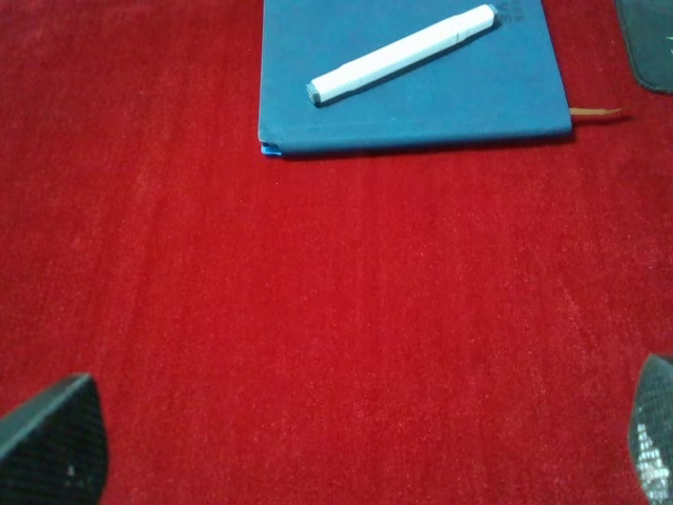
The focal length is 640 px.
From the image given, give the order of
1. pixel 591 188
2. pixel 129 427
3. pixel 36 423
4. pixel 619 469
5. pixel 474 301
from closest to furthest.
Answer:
1. pixel 36 423
2. pixel 619 469
3. pixel 129 427
4. pixel 474 301
5. pixel 591 188

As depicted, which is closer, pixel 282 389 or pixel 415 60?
pixel 282 389

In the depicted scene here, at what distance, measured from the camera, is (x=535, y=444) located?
13.15 inches

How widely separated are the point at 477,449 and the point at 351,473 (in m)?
0.067

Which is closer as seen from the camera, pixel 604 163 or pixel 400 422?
pixel 400 422

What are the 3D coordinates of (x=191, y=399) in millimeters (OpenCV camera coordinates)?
(-80, 84, 359)

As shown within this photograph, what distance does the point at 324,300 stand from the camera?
1.264ft

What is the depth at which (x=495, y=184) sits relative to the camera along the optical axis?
419 millimetres

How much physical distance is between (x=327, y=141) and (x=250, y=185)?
0.197 ft

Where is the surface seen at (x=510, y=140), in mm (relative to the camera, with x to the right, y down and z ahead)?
(118, -73, 433)

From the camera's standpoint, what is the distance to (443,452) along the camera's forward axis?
335mm

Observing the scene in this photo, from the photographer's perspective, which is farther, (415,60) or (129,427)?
(415,60)

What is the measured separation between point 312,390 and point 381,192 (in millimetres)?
141

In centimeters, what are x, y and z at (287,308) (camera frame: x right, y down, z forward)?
(-2.9, 3.6, 38.4)

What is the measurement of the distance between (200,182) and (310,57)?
0.124 metres

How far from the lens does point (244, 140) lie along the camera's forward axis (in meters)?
0.454

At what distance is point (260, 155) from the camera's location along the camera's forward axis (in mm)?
446

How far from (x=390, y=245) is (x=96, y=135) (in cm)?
23.2

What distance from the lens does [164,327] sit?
15.10 inches

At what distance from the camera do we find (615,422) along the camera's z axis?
1.105ft

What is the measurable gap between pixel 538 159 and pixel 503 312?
0.117 meters

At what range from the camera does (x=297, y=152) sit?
17.19 inches

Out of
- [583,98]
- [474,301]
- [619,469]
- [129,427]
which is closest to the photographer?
[619,469]
